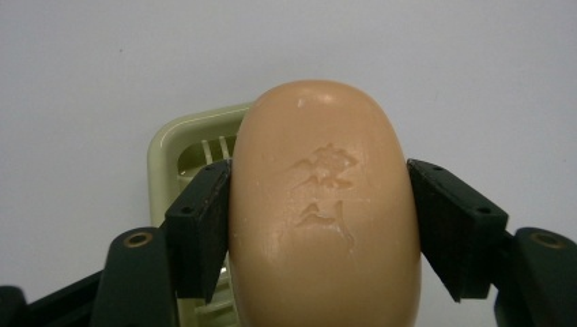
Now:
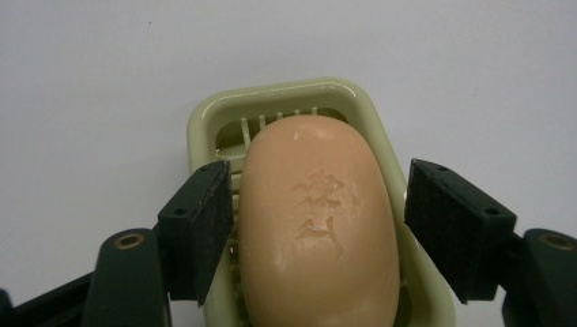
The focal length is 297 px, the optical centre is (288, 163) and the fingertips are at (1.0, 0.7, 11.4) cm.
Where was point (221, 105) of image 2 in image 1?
[179, 130]
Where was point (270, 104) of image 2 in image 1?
[227, 125]
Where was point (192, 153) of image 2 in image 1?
[152, 179]
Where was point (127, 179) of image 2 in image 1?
[99, 202]
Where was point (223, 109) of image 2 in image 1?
[182, 133]
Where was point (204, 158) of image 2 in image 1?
[165, 183]
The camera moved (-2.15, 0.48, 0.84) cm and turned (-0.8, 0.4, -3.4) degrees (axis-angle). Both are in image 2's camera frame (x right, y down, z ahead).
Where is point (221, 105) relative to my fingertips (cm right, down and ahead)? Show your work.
In image 1: (179, 130)
Lens distortion: small
With the camera's turn undone = (179, 130) rotated by (0.8, -0.4, 3.4) degrees = (179, 119)
Disparity in x = 179 − 221 = -42 px
Pixels from centre = 179 − 288 = -109 px
Depth = (focal length × move right − pixels from centre × move ahead) / disparity = (297 × (-2.15) − (-109) × 0.84) / (-42) = (-638.55 − (-91.56)) / (-42) = -546.99 / (-42) = 13.0 cm
Right of the camera = (x − centre x) × depth / focal length = (221 − 288) × 13.0 / 297 = -2.9 cm
Down from the camera = (y − centre y) × depth / focal length = (105 − 163) × 13.0 / 297 = -2.5 cm
Offset = (right, down, depth) − fingertips = (-2.9, -2.5, 13.0) − (1.0, 0.7, 11.4) = (-3.9, -3.2, 1.6) cm
Between the fingers? no
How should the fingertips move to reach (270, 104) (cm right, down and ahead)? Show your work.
In image 1: (227, 125)
Lens distortion: small
With the camera's turn undone = (227, 125) rotated by (0.8, -0.4, 3.4) degrees = (227, 117)
Disparity in x = 227 − 270 = -43 px
Pixels from centre = 227 − 288 = -61 px
Depth = (focal length × move right − pixels from centre × move ahead) / disparity = (297 × (-2.15) − (-61) × 0.84) / (-43) = (-638.55 − (-51.24)) / (-43) = -587.31 / (-43) = 13.7 cm
Right of the camera = (x − centre x) × depth / focal length = (270 − 288) × 13.7 / 297 = -0.8 cm
Down from the camera = (y − centre y) × depth / focal length = (104 − 163) × 13.7 / 297 = -2.7 cm
Offset = (right, down, depth) − fingertips = (-0.8, -2.7, 13.7) − (1.0, 0.7, 11.4) = (-1.8, -3.4, 2.3) cm
Between the fingers? no
